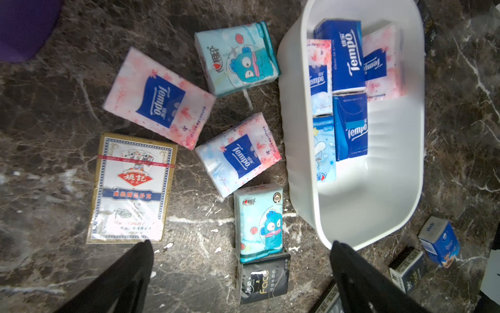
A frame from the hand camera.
If this photo is mirrored horizontally, which side of the teal pack at (237, 54) will the pink Tempo pack at (151, 97) be on, right or left?
Answer: right
Of the teal pack at (237, 54) or the pink Tempo pack at (151, 97), which one would someone be wrong to call the one on the right in this photo?
Answer: the pink Tempo pack
